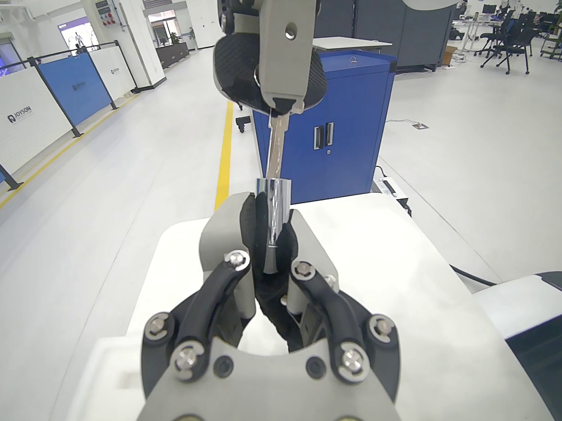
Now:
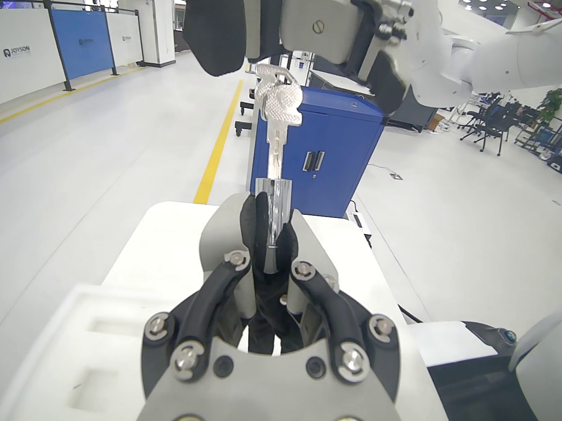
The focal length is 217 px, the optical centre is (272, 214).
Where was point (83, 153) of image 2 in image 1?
[105, 191]
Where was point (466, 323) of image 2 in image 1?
[541, 275]
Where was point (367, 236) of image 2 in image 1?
[403, 201]
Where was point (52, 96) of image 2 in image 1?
[65, 146]
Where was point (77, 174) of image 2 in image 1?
[103, 213]
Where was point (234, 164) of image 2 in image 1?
[245, 161]
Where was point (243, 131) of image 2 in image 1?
[245, 125]
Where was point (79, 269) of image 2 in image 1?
[125, 302]
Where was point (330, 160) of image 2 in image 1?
[342, 130]
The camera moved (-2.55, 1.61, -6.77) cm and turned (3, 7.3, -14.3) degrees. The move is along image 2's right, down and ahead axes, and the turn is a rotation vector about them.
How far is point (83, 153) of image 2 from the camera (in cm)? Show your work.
Same point in image 1: (105, 191)
Lens distortion: too large to triangulate
Estimated depth: about 177.0 cm
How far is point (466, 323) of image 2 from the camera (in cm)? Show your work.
Same point in image 1: (541, 275)
Lens distortion: too large to triangulate
Estimated depth: about 74.7 cm
